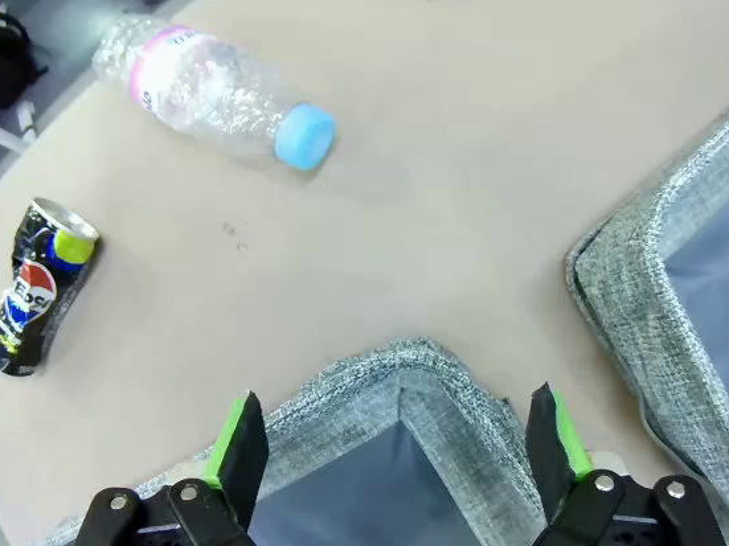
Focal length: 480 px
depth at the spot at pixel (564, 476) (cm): 9.9
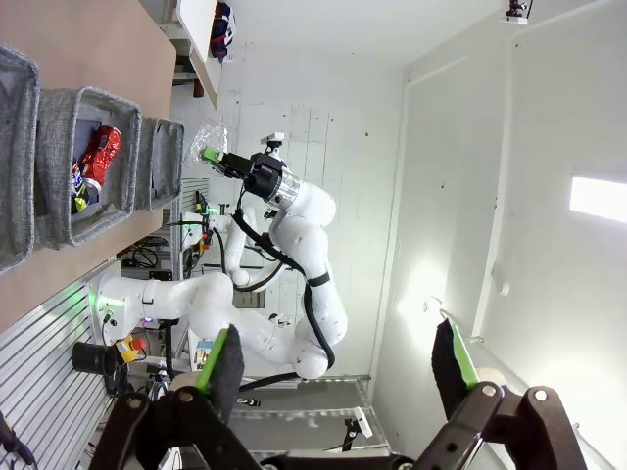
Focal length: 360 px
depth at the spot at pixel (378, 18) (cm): 257.9
